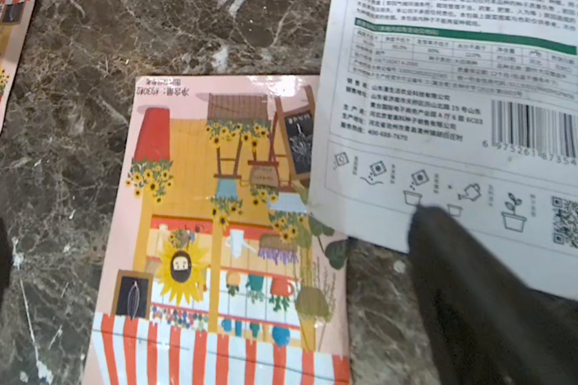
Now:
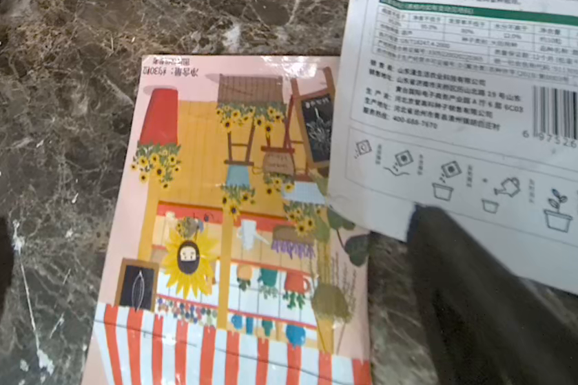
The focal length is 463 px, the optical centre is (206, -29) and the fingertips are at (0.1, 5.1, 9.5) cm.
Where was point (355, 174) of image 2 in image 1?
[334, 184]
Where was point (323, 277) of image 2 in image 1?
[306, 280]
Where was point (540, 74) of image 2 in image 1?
[497, 89]
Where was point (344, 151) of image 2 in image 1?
[324, 163]
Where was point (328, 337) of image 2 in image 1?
[311, 336]
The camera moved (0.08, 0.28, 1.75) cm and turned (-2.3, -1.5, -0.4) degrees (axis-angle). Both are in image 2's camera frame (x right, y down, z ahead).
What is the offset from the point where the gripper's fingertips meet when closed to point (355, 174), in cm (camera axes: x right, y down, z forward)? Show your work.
Same point in image 1: (334, 184)
Lens distortion: small
Without the rotation = (334, 184) rotated by (2.3, 1.5, 0.4) degrees = (343, 164)
Parallax in x = 343 - 355 = -12 px
Pixels from centre = 343 - 206 = 137 px
Depth = (focal length × move right - pixels from centre × move ahead) / parallax = (463 × 0.08 - 137 × 1.75) / (-12) = (37.04 - 239.75) / (-12) = -202.71 / (-12) = 16.9 cm
Right of the camera ≈ 5.5 cm
Down from the camera ≈ 6.9 cm
Offset = (right, down, depth) - fingertips = (5.5, 6.9, 16.9) - (0.1, 5.1, 9.5) = (5.4, 1.8, 7.4) cm
Would the fingertips close on that exact spot? no
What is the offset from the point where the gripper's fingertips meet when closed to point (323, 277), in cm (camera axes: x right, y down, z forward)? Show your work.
Same point in image 1: (306, 280)
Lens distortion: small
Without the rotation = (306, 280) rotated by (2.3, 1.5, 0.4) degrees = (314, 256)
Parallax in y = 256 - 277 = -21 px
Pixels from centre = 256 - (-29) = 285 px
Depth = (focal length × move down - pixels from centre × move ahead) / parallax = (463 × 0.28 - 285 × 1.75) / (-21) = (129.64 - 498.75) / (-21) = -369.11 / (-21) = 17.6 cm
Right of the camera ≈ 4.5 cm
Down from the camera ≈ 10.9 cm
Offset = (right, down, depth) - fingertips = (4.5, 10.9, 17.6) - (0.1, 5.1, 9.5) = (4.4, 5.8, 8.1) cm
Would the fingertips close on that exact spot? no
